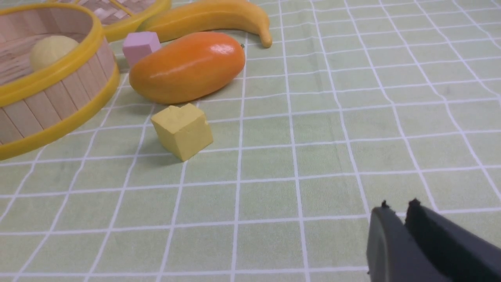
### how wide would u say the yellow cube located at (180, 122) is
2.0 in

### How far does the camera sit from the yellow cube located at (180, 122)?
12.1 in

